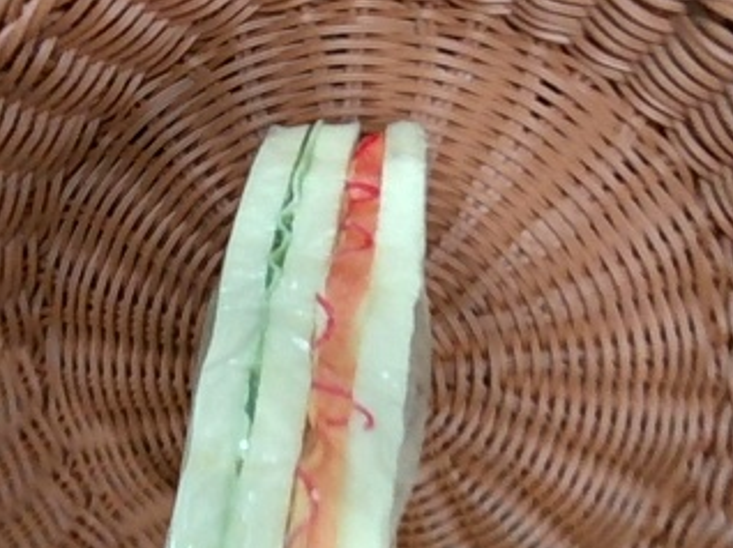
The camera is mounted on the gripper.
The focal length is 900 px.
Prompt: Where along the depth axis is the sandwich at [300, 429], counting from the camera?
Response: ~20.2 centimetres

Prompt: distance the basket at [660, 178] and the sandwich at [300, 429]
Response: ~13.7 centimetres

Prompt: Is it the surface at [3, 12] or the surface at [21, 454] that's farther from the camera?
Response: the surface at [21, 454]

